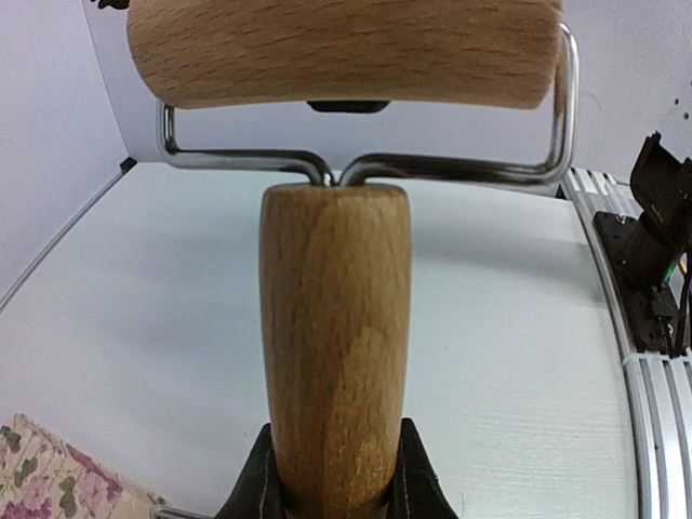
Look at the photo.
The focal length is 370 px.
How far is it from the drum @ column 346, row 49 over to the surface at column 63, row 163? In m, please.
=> 0.628 meters
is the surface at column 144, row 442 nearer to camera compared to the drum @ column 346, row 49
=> no
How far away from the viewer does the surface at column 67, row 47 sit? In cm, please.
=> 41.5 centimeters
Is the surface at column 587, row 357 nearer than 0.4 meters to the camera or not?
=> yes
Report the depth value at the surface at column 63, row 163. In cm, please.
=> 47.1 centimeters
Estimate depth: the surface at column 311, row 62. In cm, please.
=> 4.4 centimeters
